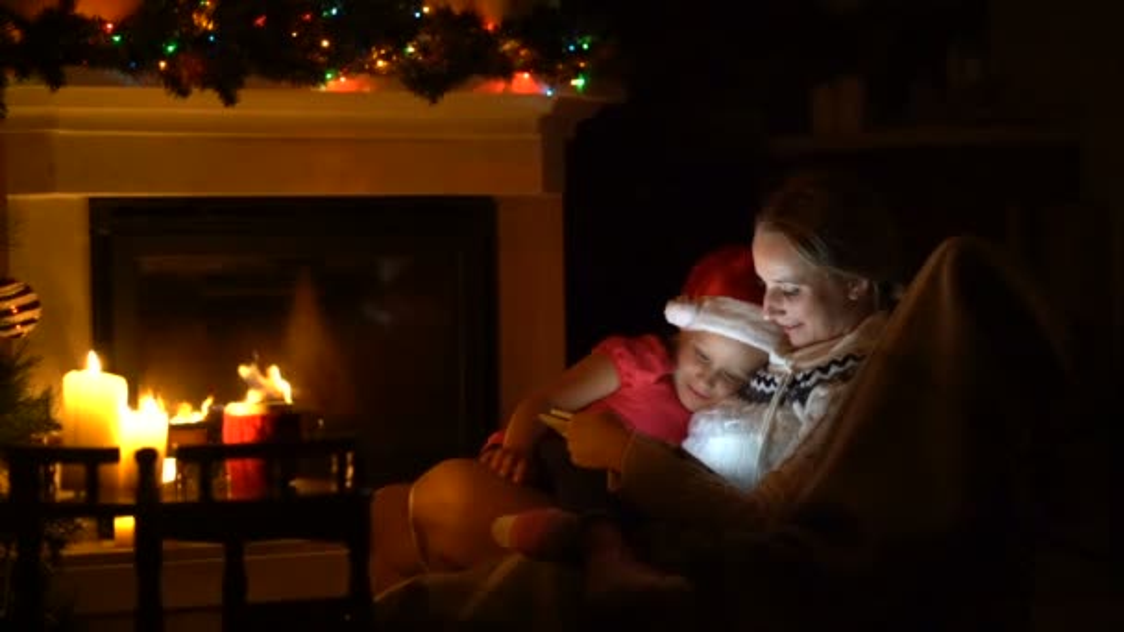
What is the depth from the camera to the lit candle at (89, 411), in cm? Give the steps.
Edges: (87, 352), (79, 487)
True span parallel to the image plane ≈ 23.3 cm
Span in the image = √((87 − 79)² + (487 − 352)²) = 135 px
Focal length ≈ 1530 px
Depth = focal length × true span ÷ span in the image = 1530 × 23.3 ÷ 135 = 264.1 cm
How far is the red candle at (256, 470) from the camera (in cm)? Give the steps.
Edges: (260, 403), (259, 497)
True span parallel to the image plane ≈ 16.3 cm
Span in the image = √((260 − 259)² + (497 − 403)²) = 94 px
Depth = focal length × true span ÷ span in the image = 1530 × 16.3 ÷ 94 = 265.3 cm
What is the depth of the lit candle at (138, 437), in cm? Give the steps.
Edges: (160, 397), (159, 483)
True span parallel to the image plane ≈ 15.0 cm
Span in the image = √((160 − 159)² + (483 − 397)²) = 86 px
Depth = focal length × true span ÷ span in the image = 1530 × 15.0 ÷ 86 = 266.9 cm
